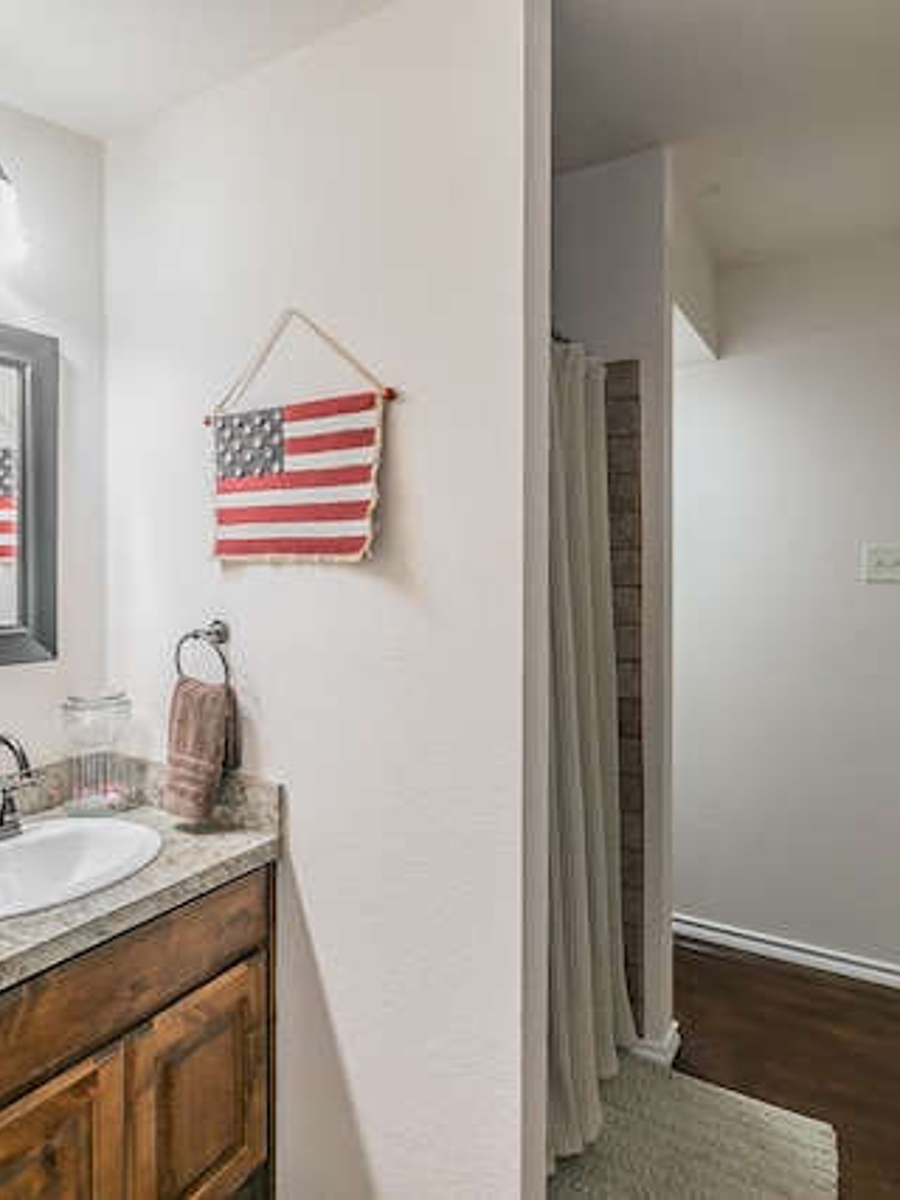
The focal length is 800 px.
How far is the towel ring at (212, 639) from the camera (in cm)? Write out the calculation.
Edge pixels: (221, 620), (221, 682)
Physical span: about 13.2 cm
Span in pixels = 682 - 620 = 62 px
Distance from the camera = focal length * physical span / span in pixels = 800 * 13.2 / 62 = 170.3 cm
